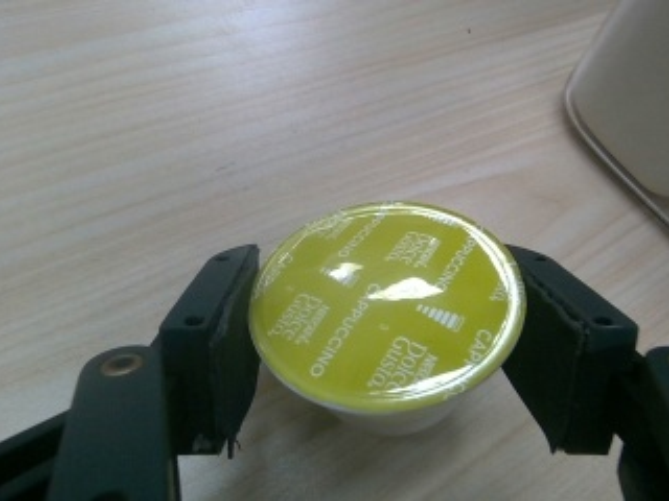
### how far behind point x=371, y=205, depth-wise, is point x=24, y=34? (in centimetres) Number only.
7.6

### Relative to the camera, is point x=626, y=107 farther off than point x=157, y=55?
Nope

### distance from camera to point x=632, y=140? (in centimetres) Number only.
15.5

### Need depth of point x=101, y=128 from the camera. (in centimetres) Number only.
15.4

